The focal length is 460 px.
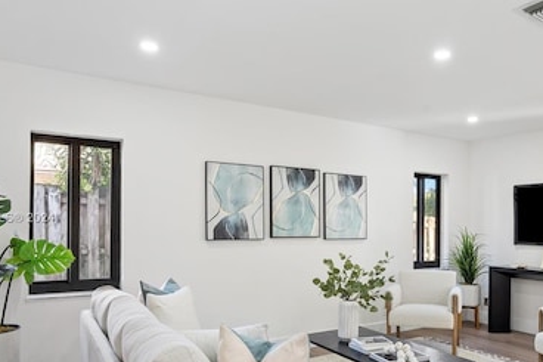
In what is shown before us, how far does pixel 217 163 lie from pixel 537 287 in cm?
407

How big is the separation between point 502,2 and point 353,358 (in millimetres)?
2393

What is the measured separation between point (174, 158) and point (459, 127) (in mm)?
3405

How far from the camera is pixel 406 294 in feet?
16.5

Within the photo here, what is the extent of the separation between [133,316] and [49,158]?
2.36m

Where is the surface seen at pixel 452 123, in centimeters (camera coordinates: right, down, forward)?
(216, -68, 532)

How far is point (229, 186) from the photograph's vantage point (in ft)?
15.2

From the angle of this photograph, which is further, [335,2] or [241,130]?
[241,130]

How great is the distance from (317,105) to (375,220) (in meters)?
1.63

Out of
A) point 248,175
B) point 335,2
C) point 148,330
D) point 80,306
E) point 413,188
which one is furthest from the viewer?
point 413,188

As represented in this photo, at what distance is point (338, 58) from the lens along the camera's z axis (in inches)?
137

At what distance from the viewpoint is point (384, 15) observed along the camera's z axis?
2.76 m

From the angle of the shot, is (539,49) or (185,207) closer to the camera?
(539,49)

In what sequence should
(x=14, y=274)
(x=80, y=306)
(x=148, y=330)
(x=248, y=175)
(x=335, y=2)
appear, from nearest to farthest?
(x=148, y=330)
(x=335, y=2)
(x=14, y=274)
(x=80, y=306)
(x=248, y=175)

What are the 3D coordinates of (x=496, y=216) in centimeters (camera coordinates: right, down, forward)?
(306, 48, 591)

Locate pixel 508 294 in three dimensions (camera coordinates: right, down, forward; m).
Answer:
(2.94, 1.41, 5.30)

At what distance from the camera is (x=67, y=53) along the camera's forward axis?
3693 mm

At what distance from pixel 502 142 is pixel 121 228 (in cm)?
481

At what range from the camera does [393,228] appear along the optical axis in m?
5.64

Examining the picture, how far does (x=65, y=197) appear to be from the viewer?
4191mm

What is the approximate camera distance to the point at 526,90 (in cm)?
398

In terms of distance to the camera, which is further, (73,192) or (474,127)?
(474,127)

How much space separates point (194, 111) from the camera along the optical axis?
4.57 m
